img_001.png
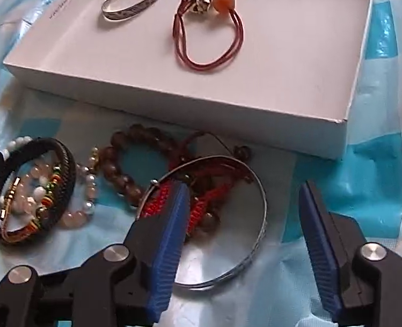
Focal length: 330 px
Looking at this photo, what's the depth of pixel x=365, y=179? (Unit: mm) Pixel x=365, y=179 sits about 140 mm away.
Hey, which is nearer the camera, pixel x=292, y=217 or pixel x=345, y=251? Pixel x=345, y=251, I think.
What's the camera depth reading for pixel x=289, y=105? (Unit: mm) Maybe 176 mm.
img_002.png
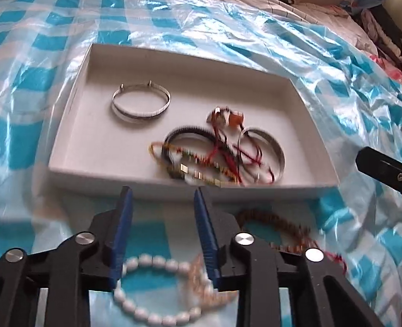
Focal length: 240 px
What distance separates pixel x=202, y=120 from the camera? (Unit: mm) 270 mm or so.
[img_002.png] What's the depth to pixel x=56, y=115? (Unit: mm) Its depth is about 200 mm.
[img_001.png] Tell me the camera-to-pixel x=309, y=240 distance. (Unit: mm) Its depth is about 97 mm.
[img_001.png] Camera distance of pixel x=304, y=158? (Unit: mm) 160 mm, roughly.
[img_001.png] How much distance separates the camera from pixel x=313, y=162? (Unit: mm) Maybe 158 mm.
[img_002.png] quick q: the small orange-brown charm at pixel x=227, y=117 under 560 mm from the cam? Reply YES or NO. YES
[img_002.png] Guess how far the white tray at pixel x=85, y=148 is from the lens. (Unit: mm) Approximately 204 mm.
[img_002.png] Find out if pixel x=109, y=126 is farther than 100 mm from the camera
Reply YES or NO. YES
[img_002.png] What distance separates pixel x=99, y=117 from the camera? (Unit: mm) I'd say 228 mm.
